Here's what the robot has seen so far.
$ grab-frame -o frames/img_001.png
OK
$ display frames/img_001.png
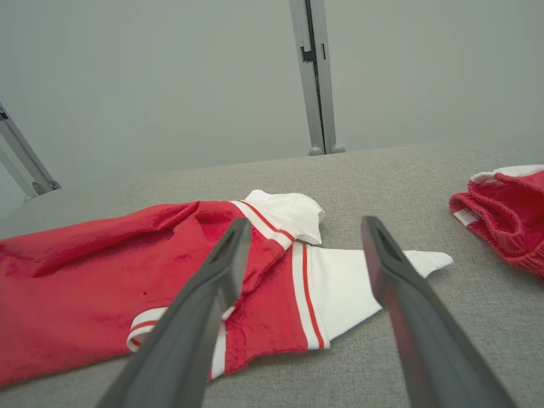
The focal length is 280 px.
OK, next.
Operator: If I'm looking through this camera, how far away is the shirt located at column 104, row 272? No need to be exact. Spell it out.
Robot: Three hundred three millimetres
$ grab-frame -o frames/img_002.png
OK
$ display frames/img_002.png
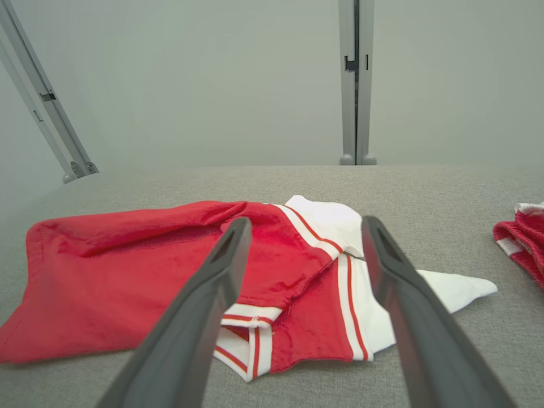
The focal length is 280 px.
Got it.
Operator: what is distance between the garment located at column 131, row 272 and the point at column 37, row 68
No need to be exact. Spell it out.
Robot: One thousand twenty-three millimetres
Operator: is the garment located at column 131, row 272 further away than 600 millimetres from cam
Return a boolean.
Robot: False
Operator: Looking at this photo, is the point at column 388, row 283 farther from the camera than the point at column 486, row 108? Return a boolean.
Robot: False
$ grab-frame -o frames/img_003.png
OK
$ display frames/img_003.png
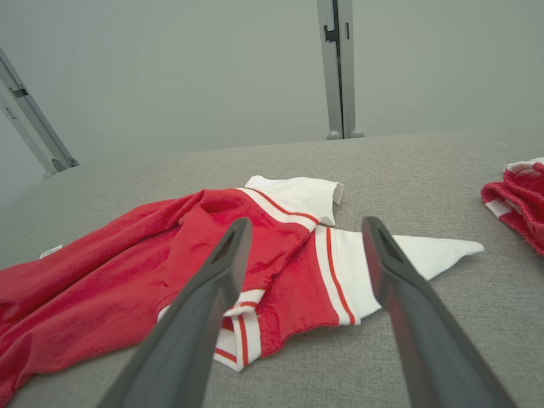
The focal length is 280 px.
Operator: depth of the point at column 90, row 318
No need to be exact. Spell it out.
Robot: Two hundred twenty-nine millimetres
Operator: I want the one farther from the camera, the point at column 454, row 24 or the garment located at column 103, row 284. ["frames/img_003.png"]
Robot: The point at column 454, row 24
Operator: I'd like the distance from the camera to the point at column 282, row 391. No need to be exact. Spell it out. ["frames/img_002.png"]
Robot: One hundred ninety-seven millimetres
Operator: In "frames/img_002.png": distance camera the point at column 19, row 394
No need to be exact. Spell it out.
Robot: Two hundred thirty-eight millimetres
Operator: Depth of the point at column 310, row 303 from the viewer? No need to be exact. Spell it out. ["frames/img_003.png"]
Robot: One hundred ninety-four millimetres
